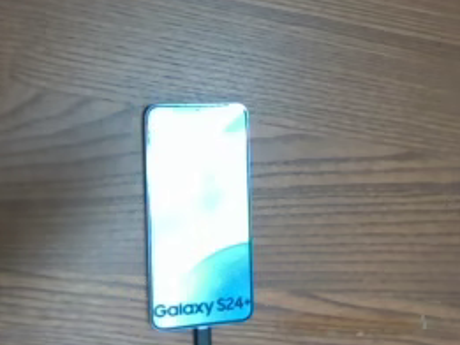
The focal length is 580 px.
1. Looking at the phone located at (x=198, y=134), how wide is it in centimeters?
Around 7.4 cm
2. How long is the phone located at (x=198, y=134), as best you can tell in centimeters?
Around 15.6 cm
